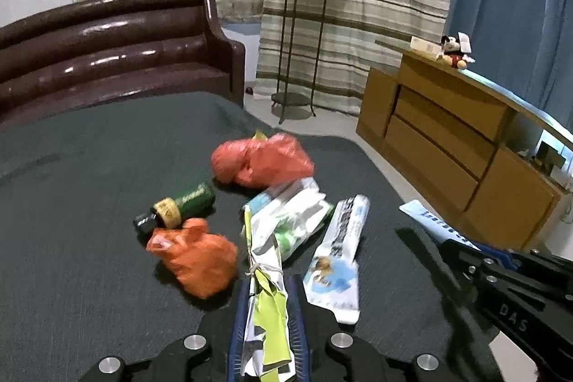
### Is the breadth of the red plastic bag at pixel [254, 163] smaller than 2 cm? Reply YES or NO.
NO

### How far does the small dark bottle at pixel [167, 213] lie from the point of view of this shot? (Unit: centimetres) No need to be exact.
About 19 cm

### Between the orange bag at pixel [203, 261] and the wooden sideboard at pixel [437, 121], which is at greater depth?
The wooden sideboard

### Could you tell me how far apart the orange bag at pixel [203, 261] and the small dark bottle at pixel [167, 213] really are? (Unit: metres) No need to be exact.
About 0.06 m

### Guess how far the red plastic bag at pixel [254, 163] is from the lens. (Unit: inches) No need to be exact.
About 8 in

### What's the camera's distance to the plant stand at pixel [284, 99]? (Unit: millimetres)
About 1687 mm

